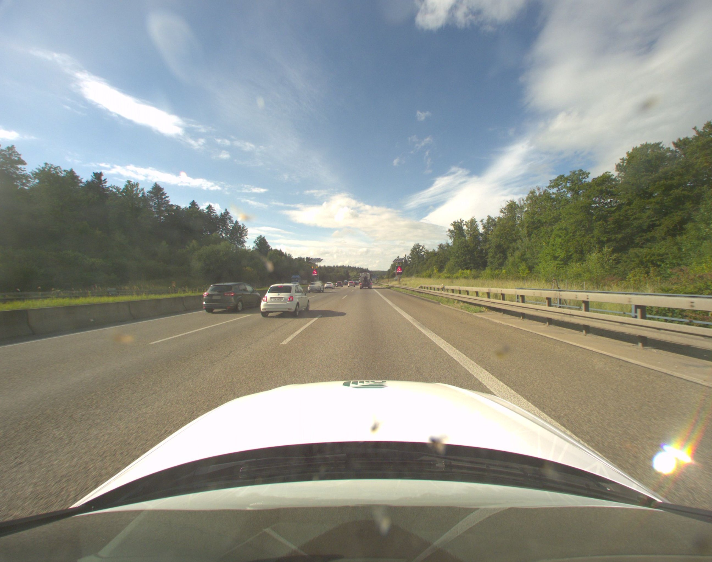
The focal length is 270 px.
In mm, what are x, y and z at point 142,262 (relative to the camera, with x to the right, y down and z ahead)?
(-49705, -3791, 60575)

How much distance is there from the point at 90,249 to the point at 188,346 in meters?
71.2

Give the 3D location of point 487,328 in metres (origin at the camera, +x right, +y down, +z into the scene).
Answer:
(4.18, 1.59, 8.76)

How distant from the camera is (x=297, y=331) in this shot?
8521 mm

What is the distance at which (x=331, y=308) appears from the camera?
53.1ft

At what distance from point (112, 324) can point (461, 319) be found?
13975 mm

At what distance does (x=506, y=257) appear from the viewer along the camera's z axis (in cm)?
7617

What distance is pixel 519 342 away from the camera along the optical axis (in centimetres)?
645

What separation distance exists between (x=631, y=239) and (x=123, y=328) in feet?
205

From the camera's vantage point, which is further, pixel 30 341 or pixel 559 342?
pixel 30 341

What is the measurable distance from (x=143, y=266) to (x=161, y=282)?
6.14 m

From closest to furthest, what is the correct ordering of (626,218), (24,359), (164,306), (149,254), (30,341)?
1. (24,359)
2. (30,341)
3. (164,306)
4. (626,218)
5. (149,254)

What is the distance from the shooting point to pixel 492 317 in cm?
1047

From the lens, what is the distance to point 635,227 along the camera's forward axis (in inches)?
1947

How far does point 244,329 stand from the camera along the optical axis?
9.20 m

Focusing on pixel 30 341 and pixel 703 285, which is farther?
pixel 703 285

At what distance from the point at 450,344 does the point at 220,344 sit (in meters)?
5.82

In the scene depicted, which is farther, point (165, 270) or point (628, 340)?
point (165, 270)

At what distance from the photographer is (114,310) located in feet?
36.6

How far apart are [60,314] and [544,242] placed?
69113 mm

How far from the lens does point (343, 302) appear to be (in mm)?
21199

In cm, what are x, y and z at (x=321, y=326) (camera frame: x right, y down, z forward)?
(-142, 166, 961)

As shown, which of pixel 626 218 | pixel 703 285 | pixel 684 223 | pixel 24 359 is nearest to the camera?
pixel 24 359
